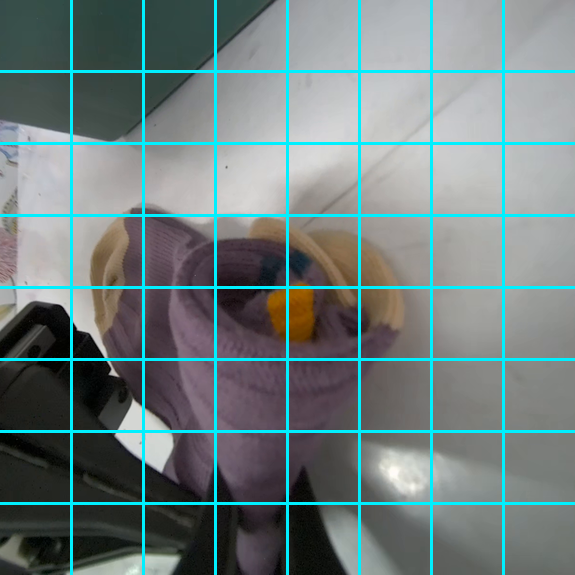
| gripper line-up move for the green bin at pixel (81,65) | Left 6.7 cm; up 9.9 cm. |
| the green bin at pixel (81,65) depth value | 12.8 cm. |
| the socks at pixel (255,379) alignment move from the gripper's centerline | Right 0.1 cm; up 4.6 cm. |
